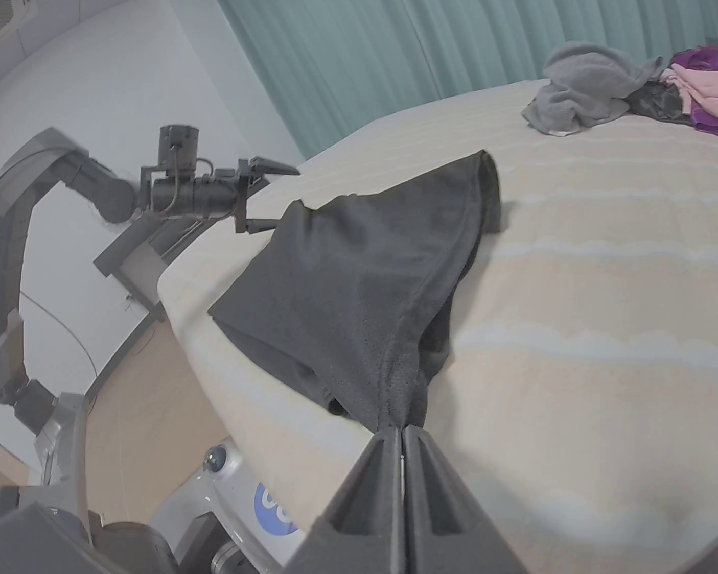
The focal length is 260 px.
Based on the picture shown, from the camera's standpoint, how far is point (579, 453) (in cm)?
6.7

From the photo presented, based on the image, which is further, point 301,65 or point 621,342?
point 301,65

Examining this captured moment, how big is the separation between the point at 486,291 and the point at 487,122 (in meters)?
0.475

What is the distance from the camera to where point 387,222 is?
226mm

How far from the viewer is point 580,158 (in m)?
0.208

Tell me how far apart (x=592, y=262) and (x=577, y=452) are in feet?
0.369

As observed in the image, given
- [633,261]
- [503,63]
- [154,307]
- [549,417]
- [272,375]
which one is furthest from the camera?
[154,307]

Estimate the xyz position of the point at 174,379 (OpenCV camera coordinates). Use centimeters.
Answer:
(-97.5, 46.4, 120.8)

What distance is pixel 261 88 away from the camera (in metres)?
2.142

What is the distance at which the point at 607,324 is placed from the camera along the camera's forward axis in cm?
9.4

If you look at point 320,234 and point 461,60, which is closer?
point 320,234

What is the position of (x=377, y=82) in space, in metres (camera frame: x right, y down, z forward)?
(0.093, -1.434, 1.597)

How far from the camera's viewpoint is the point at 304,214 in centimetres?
30.0

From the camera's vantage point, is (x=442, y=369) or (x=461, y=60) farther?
(x=461, y=60)

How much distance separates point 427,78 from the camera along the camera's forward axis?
4.521 ft

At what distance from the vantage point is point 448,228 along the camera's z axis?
18.4 cm

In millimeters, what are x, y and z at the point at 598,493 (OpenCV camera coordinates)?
(81, 73, 53)

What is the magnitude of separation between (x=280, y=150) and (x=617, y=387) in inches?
113.15

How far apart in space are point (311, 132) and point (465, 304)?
268.1 cm

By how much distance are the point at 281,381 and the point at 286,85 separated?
2.723 meters

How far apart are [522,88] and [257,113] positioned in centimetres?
234.3

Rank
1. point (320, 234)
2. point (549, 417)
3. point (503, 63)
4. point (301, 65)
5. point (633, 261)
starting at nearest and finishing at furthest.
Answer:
point (549, 417)
point (633, 261)
point (320, 234)
point (503, 63)
point (301, 65)

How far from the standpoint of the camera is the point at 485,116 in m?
0.495
